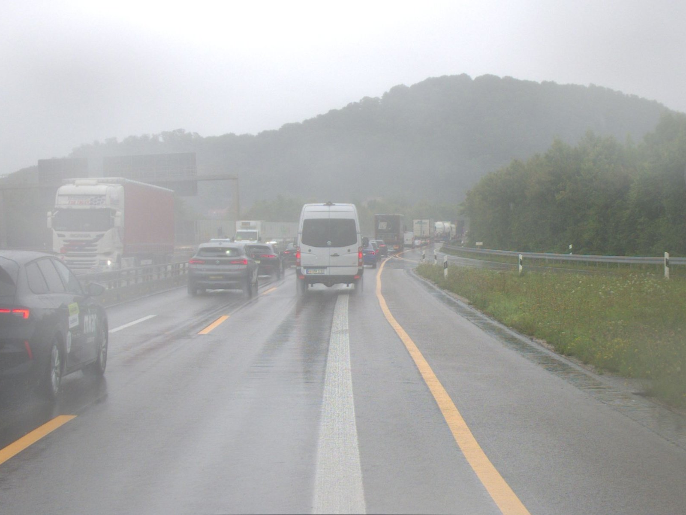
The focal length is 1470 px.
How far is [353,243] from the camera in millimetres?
41744

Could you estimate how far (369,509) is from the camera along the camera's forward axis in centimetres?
849

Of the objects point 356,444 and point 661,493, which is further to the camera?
point 356,444

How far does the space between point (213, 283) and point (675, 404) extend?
89.3ft

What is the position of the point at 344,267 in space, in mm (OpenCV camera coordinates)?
(48, 275, 41698)

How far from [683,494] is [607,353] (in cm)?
1065

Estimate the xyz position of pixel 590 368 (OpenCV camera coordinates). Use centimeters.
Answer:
(320, 143, 1908)

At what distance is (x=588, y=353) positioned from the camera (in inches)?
798

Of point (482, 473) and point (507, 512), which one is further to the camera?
point (482, 473)

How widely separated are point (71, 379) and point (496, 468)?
445cm

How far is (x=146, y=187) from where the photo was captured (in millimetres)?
60984

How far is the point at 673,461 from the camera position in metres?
10.5

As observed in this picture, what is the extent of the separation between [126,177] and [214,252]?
68.2 ft

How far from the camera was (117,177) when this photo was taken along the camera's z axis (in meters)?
60.5

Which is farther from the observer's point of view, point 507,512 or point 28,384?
point 28,384

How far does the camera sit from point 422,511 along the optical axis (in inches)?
333

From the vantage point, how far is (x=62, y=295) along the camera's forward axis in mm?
12882

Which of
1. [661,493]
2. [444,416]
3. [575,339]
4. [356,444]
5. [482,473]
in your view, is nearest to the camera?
[661,493]

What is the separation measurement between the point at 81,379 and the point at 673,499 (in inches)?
312

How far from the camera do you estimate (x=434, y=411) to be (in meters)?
13.5

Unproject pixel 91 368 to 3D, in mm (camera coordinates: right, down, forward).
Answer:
(-2221, 974, 12946)

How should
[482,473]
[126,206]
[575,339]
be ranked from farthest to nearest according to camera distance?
[126,206] → [575,339] → [482,473]

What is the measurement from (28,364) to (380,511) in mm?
5024
